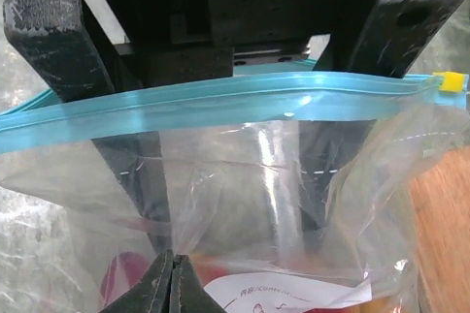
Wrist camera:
How far in front of the tool tip does the blue zip strip at (288, 95) sit along the approach axis, ignoring sideways offset? Answer: About 1.4 cm.
How far is the blue zip strip at (288, 95) laterally from where the fingertips are? Answer: Right by 3.2 cm.
